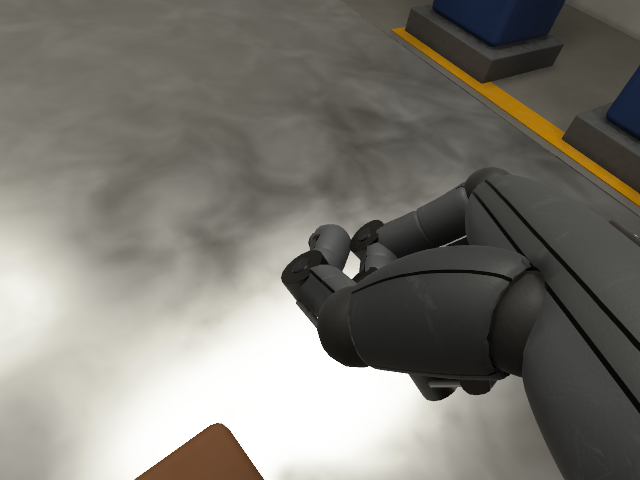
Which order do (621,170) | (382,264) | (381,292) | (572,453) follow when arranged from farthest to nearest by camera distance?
(621,170)
(382,264)
(381,292)
(572,453)

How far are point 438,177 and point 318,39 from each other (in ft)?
0.752

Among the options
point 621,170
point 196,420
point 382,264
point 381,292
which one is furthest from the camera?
point 621,170

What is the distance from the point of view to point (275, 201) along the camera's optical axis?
0.308m

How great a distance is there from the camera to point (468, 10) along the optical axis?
237.9 cm

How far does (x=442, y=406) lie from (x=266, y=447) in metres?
0.090

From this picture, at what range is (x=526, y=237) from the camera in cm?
8.4

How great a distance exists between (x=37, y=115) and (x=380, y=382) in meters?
0.306

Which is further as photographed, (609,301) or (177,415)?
(177,415)

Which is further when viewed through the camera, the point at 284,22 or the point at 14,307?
the point at 284,22

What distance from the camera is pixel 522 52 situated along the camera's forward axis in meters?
2.400

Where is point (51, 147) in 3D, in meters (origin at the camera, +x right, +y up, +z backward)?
(-0.184, 0.064, -0.311)

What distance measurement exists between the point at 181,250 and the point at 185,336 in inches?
2.28

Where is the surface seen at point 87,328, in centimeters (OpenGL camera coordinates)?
(-11.7, -4.5, -22.8)

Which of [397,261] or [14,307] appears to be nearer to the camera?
[397,261]

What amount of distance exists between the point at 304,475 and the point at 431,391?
4.03 inches

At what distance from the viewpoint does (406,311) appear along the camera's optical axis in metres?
0.084

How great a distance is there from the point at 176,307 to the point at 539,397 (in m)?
0.208

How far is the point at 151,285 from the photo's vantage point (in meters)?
0.250

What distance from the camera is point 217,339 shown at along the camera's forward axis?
0.234 metres

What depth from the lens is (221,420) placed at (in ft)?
0.681

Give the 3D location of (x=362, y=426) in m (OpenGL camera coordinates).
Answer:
(0.020, -0.089, -0.215)

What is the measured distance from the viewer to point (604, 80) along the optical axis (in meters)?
2.653
